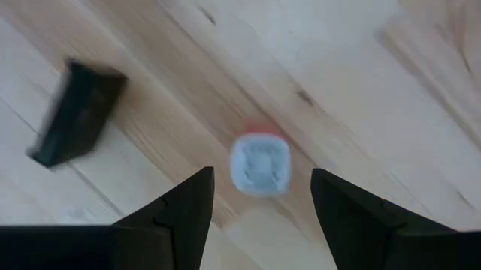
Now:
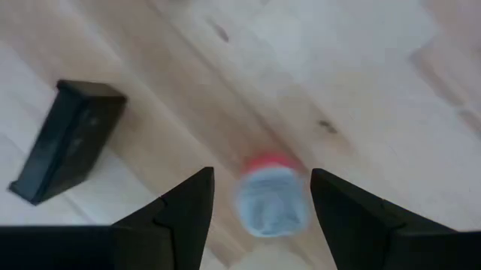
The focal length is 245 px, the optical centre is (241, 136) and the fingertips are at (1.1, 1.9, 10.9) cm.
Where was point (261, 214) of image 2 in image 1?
[250, 176]
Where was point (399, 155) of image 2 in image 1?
[370, 123]
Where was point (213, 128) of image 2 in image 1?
[207, 105]
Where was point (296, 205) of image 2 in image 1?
[281, 170]
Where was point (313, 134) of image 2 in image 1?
[293, 106]
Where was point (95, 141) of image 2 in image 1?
[101, 116]
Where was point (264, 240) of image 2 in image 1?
[253, 200]
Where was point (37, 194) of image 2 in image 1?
[50, 159]
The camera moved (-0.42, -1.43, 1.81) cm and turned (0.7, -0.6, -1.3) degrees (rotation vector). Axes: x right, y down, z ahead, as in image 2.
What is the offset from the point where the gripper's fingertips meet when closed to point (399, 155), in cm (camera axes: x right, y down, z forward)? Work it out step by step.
Same point in image 1: (370, 123)
Lens distortion: small
Without the rotation = (370, 123) rotated by (-0.7, 0.6, 1.3) degrees = (373, 129)
Shift in x = 373 − 399 = -26 px
Pixels from centre = 373 − 241 = 132 px
Depth = (focal length × move right − pixels from centre × move ahead) ÷ shift = (245 × (-0.42) − 132 × 1.81) ÷ (-26) = (-102.9 − 238.92) ÷ (-26) = -341.82 ÷ (-26) = 13.1 cm
Right of the camera = (x − centre x) × depth ÷ focal length = (399 − 241) × 13.1 ÷ 245 = 8.4 cm
Down from the camera = (y − centre y) × depth ÷ focal length = (155 − 136) × 13.1 ÷ 245 = 1.0 cm
From the fingertips = (right, down, depth) − fingertips = (8.4, 1.0, 13.1) − (1.1, 1.9, 10.9) = (7.3, -0.9, 2.2) cm
Is that point where the fingertips would close? no
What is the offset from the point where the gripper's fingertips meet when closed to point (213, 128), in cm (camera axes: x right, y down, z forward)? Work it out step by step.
Same point in image 1: (207, 105)
Lens distortion: small
Without the rotation = (207, 105) rotated by (-0.7, 0.6, 1.3) degrees = (210, 107)
Shift in y = 107 − 128 = -21 px
Pixels from centre = 107 − 136 = -29 px
Depth = (focal length × move down − pixels from centre × move ahead) ÷ shift = (245 × (-1.43) − (-29) × 1.81) ÷ (-21) = (-350.35 − (-52.49)) ÷ (-21) = -297.86 ÷ (-21) = 14.2 cm
Right of the camera = (x − centre x) × depth ÷ focal length = (213 − 241) × 14.2 ÷ 245 = -1.6 cm
Down from the camera = (y − centre y) × depth ÷ focal length = (128 − 136) × 14.2 ÷ 245 = -0.5 cm
From the fingertips = (right, down, depth) − fingertips = (-1.6, -0.5, 14.2) − (1.1, 1.9, 10.9) = (-2.7, -2.4, 3.3) cm
Is that point where the fingertips would close? no
